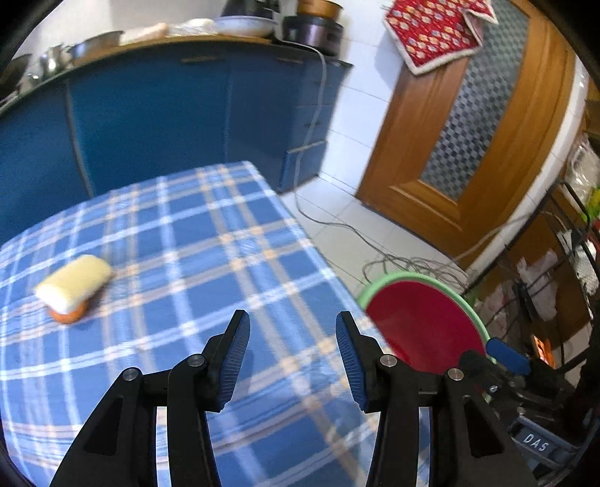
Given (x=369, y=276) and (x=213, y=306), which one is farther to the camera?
(x=369, y=276)

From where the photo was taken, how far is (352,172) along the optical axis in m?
1.33

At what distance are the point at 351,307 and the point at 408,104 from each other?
3.619 ft

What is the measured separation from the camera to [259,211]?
299 mm

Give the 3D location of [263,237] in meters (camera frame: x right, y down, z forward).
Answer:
(-0.037, -0.022, 0.271)

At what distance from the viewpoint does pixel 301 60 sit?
67.1cm

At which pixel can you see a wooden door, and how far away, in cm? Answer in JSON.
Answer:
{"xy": [465, 139], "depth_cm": 78.3}

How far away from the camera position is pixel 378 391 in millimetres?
67

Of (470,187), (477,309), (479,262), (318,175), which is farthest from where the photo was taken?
(318,175)

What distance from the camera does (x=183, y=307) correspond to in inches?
7.71

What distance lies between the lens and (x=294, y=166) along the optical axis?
1173 millimetres

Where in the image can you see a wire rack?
[563,262]

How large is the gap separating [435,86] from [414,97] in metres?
0.13

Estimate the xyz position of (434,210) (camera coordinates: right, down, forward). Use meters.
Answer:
(0.768, -0.253, 1.090)

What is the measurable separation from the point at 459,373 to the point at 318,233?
42.57 inches

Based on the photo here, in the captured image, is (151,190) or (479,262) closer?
(151,190)

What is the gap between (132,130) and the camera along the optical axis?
404 millimetres

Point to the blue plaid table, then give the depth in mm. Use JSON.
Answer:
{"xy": [195, 240], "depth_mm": 251}

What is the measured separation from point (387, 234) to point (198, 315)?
1.21 meters

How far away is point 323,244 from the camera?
1.09 meters

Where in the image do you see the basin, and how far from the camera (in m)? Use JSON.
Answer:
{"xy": [413, 278], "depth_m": 0.308}
